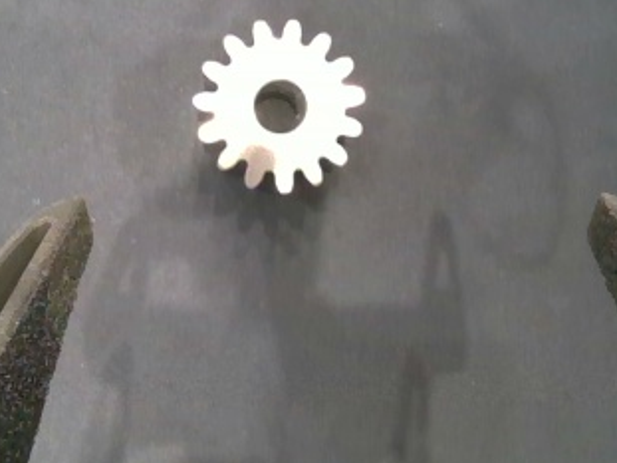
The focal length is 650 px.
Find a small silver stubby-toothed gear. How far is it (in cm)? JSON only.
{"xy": [278, 68], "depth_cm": 18.7}
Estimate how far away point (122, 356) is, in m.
0.221
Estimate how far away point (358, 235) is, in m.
0.224
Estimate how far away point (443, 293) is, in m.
0.229
